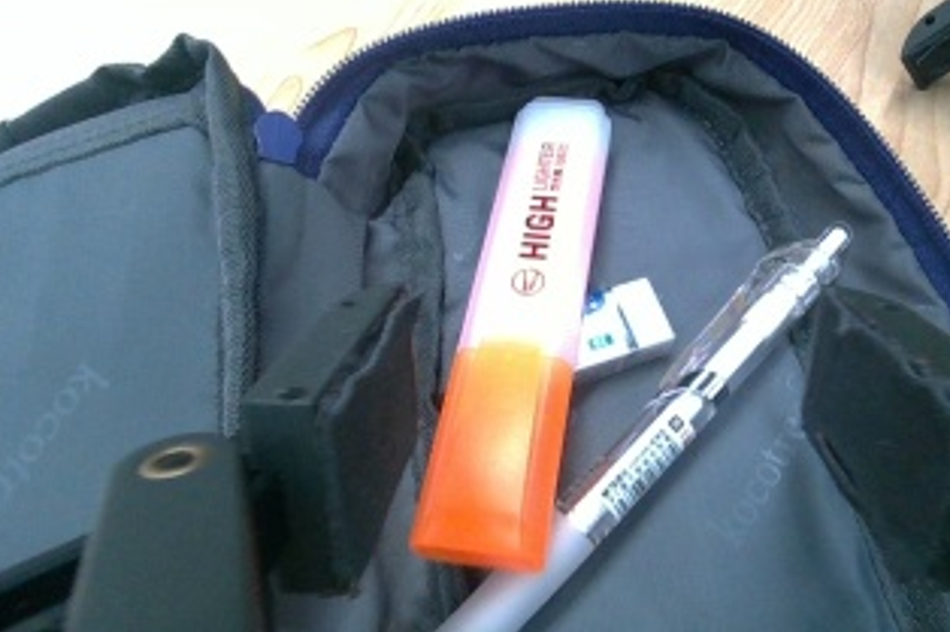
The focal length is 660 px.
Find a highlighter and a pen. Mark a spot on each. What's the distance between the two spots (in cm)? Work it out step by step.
Highlighter: pixel (485, 509), depth ≈ 11.6 cm
Pen: pixel (797, 270), depth ≈ 15.2 cm
Difference in the image plane ≈ 8.2 cm
Depth difference = 15.2 - 11.6 = 3.6 cm
Straight-line distance = √(difference in the image plane² + depth difference²) = √(8.2² + 3.6²) = 9.0 cm
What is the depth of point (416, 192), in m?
0.176
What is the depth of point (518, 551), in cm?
11.4
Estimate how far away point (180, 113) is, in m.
0.141
